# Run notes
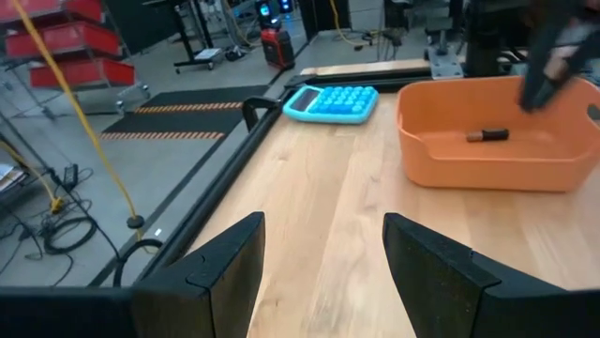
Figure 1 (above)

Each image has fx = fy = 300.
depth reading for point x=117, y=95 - 3.301 meters
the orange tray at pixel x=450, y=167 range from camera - 0.326 meters
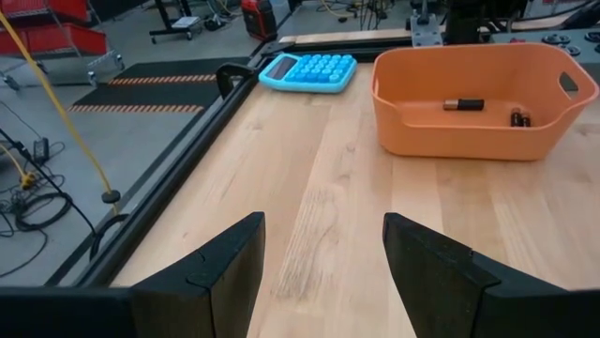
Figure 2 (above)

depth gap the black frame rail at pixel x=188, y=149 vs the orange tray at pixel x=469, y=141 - 0.095 meters
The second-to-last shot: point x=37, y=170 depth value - 2.234 meters
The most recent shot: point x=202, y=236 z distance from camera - 0.316 meters
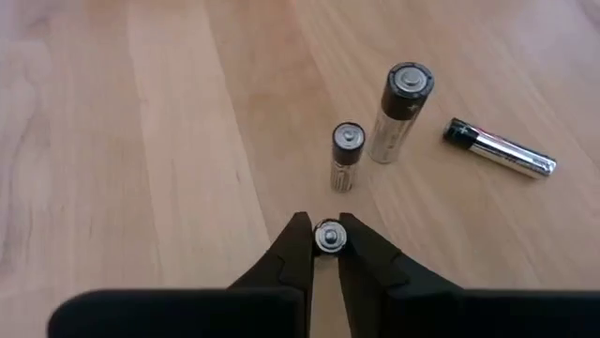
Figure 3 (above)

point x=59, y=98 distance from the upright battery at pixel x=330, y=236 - 0.168 meters
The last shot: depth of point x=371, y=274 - 0.066 meters
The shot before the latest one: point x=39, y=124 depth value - 2.603 meters
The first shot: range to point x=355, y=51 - 3.350 meters
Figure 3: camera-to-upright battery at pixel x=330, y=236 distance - 0.092 meters
